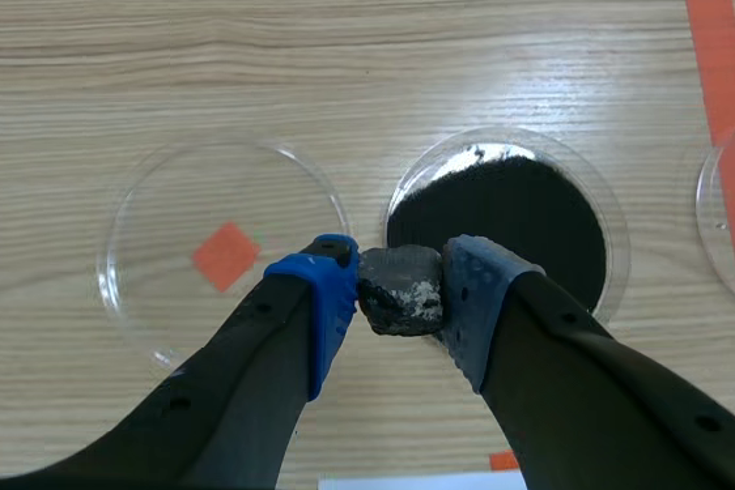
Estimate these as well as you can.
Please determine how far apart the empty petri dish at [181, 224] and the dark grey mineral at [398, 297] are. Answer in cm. 9 centimeters
